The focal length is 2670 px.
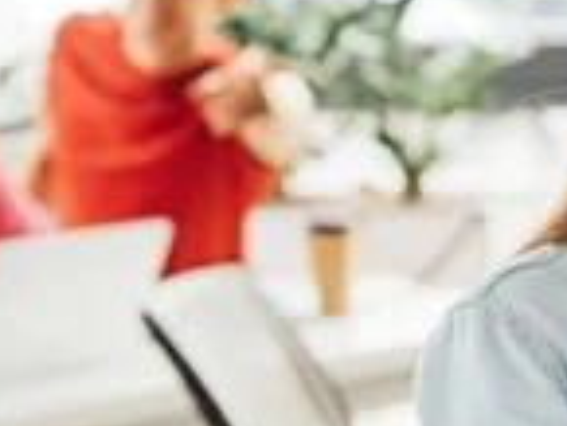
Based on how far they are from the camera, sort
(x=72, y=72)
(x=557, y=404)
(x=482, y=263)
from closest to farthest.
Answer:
(x=557, y=404), (x=72, y=72), (x=482, y=263)

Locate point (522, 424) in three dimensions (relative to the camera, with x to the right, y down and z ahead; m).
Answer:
(0.11, 0.10, 1.24)

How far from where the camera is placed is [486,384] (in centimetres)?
126

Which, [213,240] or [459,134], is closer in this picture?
[213,240]

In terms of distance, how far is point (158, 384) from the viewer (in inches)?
121

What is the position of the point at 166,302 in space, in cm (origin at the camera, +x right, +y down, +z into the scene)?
(-12, 9, 271)

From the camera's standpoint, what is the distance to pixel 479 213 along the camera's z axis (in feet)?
15.3

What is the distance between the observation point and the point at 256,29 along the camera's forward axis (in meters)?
5.04

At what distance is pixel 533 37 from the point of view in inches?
211

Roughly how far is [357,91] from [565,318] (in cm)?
366

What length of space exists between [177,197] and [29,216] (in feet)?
0.66

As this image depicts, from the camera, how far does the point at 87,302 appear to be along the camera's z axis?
309cm

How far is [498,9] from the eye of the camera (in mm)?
5444

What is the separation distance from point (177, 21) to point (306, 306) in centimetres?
45

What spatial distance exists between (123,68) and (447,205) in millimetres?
1268

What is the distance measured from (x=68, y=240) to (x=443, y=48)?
2.30 m

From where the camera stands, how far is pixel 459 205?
15.4 feet

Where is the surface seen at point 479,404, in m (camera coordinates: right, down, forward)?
(0.09, 0.09, 1.26)

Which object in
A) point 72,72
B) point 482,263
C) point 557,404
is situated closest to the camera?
point 557,404

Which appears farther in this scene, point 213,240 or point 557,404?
point 213,240

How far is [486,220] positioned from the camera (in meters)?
4.66

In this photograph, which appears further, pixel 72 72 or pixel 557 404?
pixel 72 72

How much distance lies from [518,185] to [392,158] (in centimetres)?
54
